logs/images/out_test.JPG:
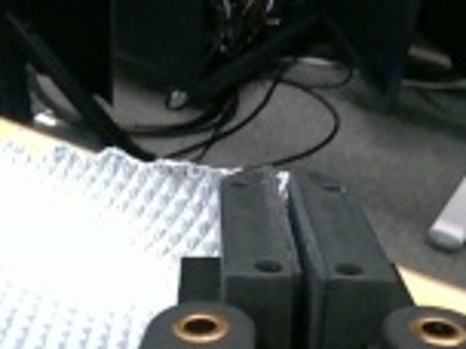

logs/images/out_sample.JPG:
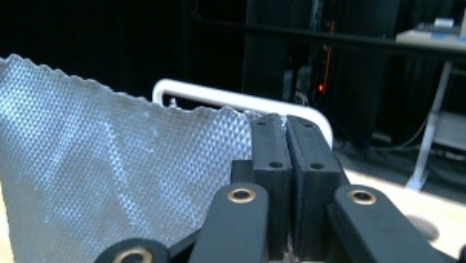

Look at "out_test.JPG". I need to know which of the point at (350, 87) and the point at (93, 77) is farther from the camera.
point at (350, 87)
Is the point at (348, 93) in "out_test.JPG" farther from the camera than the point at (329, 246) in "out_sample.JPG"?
yes
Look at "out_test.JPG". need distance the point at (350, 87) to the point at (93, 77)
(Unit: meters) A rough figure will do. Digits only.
0.7
